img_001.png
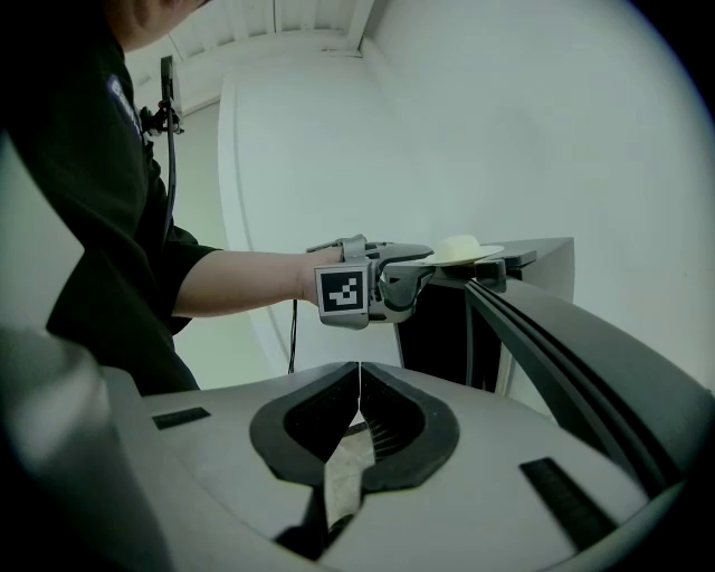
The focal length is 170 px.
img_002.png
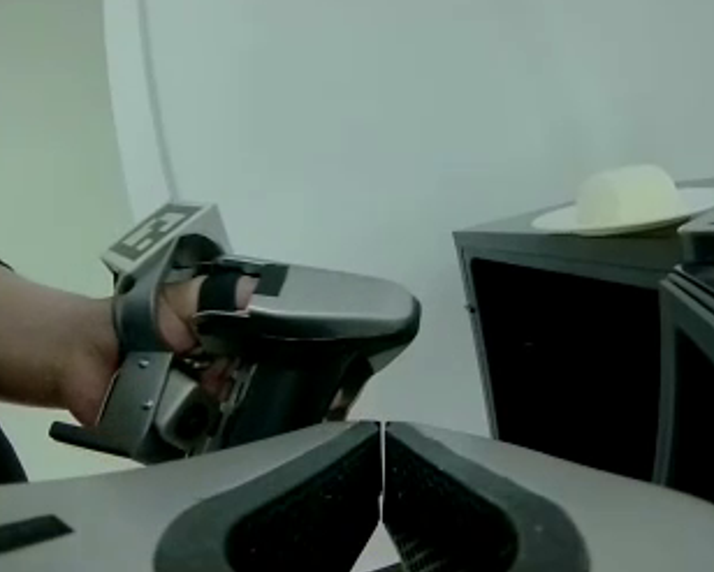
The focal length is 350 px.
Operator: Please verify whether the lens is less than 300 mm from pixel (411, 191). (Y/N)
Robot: N
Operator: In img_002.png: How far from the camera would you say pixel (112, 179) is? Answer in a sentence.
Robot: Its depth is about 758 mm.
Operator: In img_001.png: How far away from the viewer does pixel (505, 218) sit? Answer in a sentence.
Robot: I'd say 479 mm.
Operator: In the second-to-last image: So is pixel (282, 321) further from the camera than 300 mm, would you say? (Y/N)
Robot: Y
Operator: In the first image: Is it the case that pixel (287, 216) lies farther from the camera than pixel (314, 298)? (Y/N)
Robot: Y
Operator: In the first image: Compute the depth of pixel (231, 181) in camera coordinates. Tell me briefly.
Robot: Depth: 634 mm.
